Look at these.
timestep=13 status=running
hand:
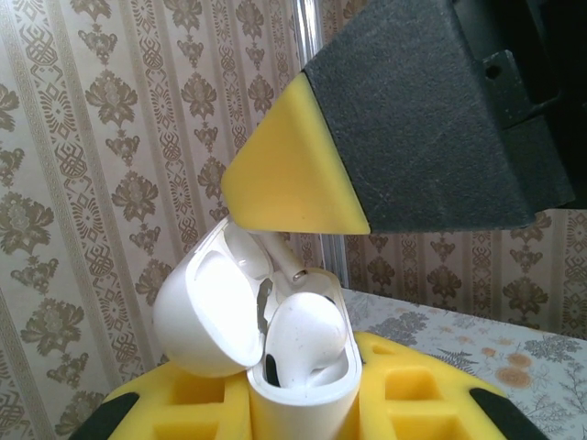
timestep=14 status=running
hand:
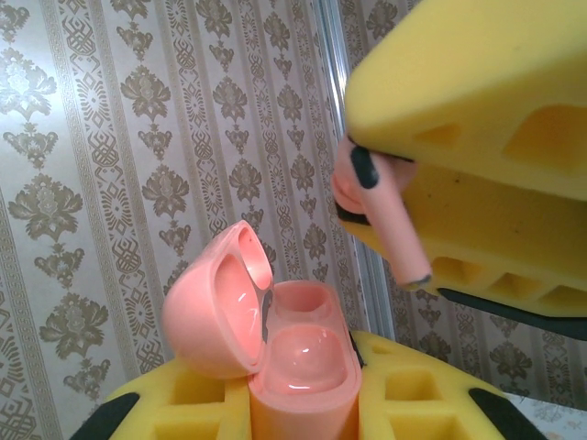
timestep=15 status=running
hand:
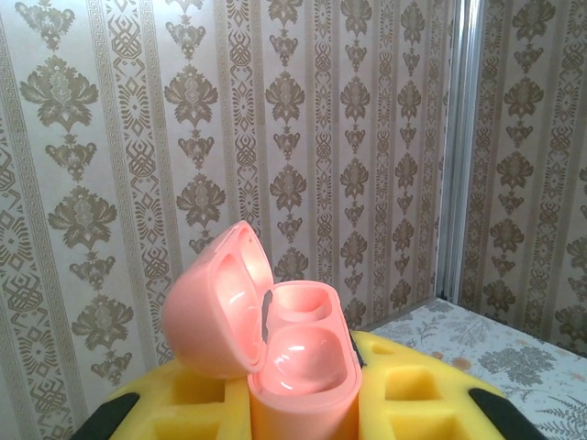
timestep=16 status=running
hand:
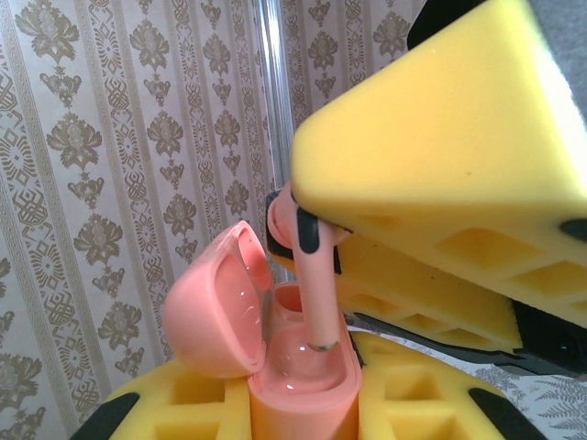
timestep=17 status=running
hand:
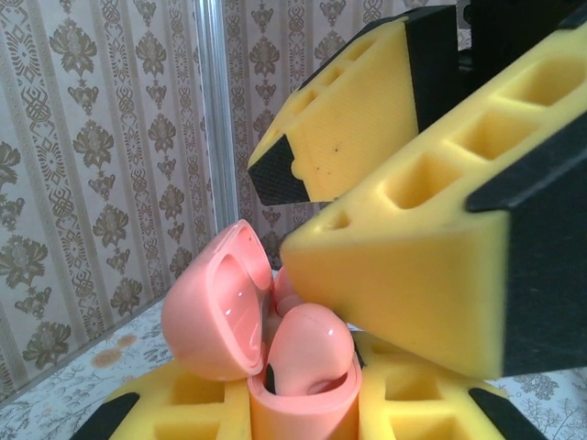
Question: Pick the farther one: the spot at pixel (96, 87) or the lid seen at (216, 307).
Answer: The spot at pixel (96, 87).

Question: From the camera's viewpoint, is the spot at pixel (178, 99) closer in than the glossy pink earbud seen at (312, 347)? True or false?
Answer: False.

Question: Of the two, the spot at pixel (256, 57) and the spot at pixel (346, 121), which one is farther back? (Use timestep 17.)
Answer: The spot at pixel (256, 57).

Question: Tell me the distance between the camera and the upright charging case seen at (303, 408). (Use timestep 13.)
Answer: 5.6 centimeters.

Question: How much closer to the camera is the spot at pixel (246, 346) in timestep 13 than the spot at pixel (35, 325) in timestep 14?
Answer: 31.3 centimeters.

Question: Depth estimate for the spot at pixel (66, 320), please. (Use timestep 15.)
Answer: 41.9 centimeters.

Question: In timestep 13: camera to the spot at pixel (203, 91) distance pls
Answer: 58.7 centimeters.

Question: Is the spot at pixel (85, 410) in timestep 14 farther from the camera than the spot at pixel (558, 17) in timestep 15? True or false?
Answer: False.

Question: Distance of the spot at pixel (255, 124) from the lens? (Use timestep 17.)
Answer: 75.5 centimeters.

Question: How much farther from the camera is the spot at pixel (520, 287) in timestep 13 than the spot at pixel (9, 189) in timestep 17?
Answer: 17.0 centimeters.

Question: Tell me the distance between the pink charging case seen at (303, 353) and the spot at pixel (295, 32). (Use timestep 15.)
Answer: 53.3 centimeters.

